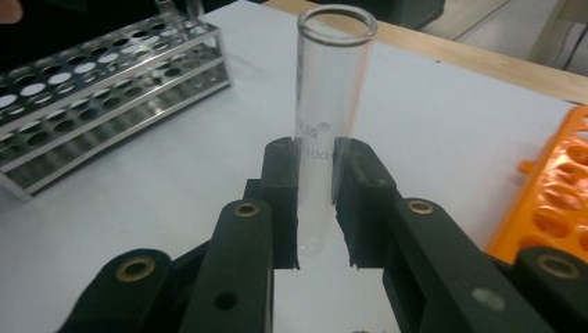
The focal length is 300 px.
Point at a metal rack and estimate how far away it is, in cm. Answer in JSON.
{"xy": [52, 101], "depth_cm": 25.6}
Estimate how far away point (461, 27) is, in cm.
187.7
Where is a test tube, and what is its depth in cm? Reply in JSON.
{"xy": [337, 27], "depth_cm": 6.8}
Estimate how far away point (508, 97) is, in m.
0.320
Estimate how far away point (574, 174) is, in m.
0.190
